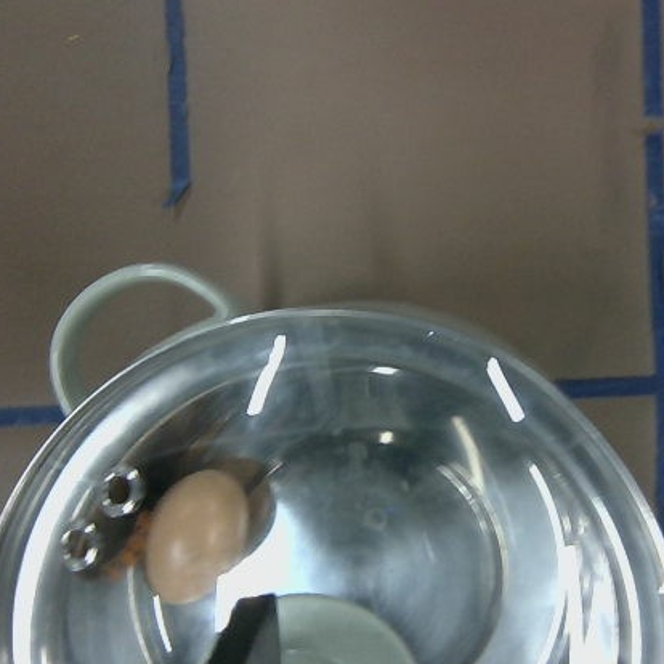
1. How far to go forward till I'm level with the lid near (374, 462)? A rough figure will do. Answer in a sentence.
The approach-axis offset between the TCP and the lid near (374, 462) is 19 centimetres.
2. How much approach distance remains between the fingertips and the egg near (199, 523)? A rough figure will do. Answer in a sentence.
Measured along the approach axis, the fingertips are short of the egg near (199, 523) by 15 centimetres.
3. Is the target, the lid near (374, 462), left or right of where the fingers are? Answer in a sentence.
The side of the gripper that the lid near (374, 462) is on is the left.
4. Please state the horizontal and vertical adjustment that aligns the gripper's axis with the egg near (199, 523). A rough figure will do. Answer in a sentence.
It's 11 centimetres left and 3 centimetres down in the gripper's frame.
